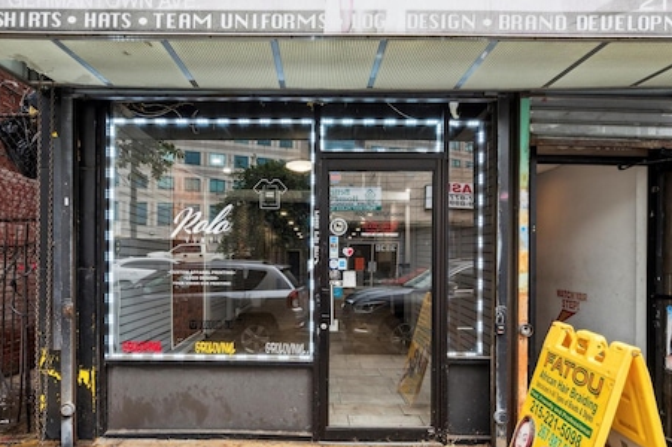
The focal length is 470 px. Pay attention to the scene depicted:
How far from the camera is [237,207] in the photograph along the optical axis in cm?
455

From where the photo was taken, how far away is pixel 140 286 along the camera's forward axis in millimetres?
4498

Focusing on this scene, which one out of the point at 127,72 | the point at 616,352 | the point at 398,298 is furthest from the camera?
the point at 398,298

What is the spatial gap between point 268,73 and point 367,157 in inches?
47.6

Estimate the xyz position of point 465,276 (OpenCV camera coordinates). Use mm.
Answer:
(1220, 510, 4567)

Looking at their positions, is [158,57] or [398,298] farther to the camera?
[398,298]

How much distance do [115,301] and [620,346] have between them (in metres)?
4.11

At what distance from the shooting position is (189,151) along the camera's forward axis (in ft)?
15.0

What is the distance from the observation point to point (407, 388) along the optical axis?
4.58 metres

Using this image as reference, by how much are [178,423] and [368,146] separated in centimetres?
320

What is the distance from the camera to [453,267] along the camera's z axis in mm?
4545

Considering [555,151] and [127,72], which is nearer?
[127,72]

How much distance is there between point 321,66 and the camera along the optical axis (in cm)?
378

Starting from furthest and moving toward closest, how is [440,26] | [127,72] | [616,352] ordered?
[127,72] → [440,26] → [616,352]

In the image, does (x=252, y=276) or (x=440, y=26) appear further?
(x=252, y=276)

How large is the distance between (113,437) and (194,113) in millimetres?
3166

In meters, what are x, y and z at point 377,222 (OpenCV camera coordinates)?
(0.39, 0.00, 4.54)

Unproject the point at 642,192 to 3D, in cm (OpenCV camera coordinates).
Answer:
(299, -29, 488)

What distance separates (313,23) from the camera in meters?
3.21

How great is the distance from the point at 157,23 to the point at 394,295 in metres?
3.01

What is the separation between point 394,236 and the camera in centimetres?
454

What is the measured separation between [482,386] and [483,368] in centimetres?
17

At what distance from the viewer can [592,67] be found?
153 inches
